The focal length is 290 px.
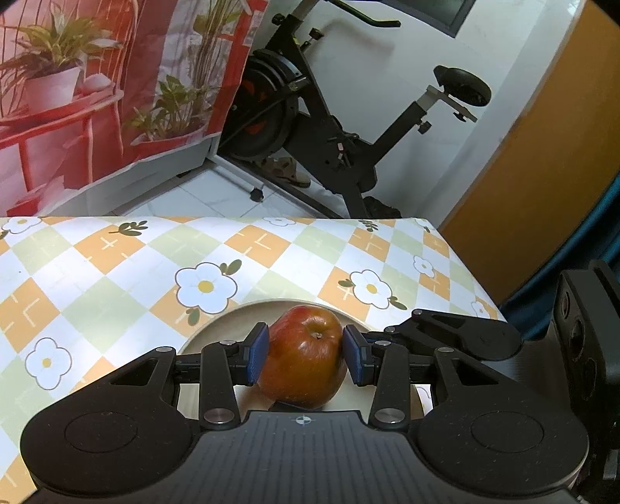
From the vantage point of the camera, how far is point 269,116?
41.34 inches

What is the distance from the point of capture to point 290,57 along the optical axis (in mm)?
891

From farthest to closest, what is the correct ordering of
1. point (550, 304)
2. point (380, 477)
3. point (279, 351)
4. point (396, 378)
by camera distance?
point (550, 304), point (279, 351), point (396, 378), point (380, 477)

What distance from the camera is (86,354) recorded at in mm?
162

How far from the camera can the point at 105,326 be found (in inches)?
7.19

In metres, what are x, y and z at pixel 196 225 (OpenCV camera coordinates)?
(-0.118, -0.042, 0.301)

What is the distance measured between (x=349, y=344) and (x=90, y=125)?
76.1 cm

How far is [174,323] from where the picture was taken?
0.212 m

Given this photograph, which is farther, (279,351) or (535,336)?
(535,336)

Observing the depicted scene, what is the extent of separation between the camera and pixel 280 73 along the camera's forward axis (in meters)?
0.921

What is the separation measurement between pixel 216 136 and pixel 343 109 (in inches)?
22.72

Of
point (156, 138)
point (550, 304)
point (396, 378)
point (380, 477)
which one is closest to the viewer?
point (380, 477)

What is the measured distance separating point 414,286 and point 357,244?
93 millimetres

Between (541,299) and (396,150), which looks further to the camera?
(396,150)

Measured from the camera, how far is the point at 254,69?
940 millimetres

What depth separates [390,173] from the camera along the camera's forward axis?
4.194 feet

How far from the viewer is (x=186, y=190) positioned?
3.469 feet

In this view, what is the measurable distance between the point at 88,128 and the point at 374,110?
1.098 meters

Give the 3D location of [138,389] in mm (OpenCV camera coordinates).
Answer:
(-45, 34, 65)

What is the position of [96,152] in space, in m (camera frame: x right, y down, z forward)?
(-0.545, -0.291, 0.579)

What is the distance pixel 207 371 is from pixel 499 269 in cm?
85.8

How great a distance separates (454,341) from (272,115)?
110.3cm

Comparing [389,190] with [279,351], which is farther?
[389,190]
